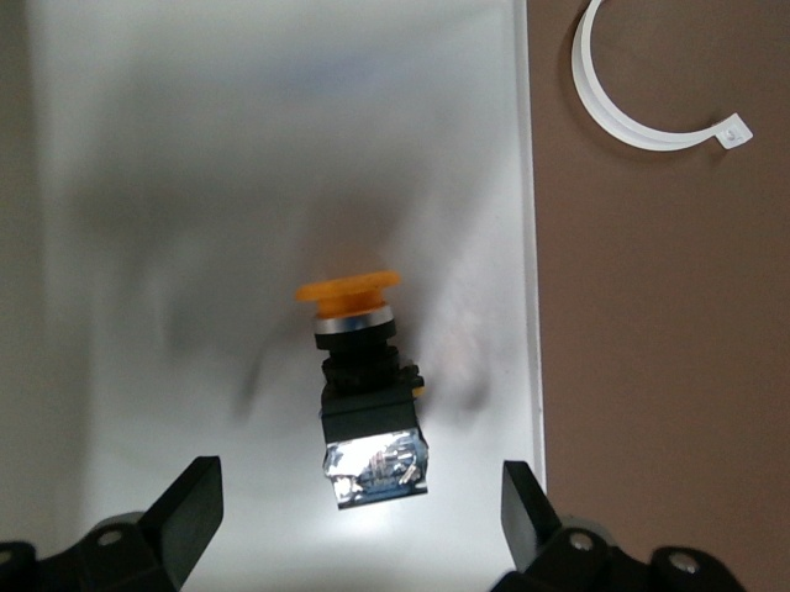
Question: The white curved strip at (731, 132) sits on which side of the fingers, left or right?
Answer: Right

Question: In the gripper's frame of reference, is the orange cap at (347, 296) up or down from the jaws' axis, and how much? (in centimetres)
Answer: Up by 6 cm

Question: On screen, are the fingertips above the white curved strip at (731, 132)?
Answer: No

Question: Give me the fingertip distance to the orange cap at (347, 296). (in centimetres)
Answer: About 6 cm

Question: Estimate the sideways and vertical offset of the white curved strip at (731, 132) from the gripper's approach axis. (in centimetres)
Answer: Right by 29 cm / up by 17 cm

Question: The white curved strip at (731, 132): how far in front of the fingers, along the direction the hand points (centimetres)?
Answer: About 25 cm

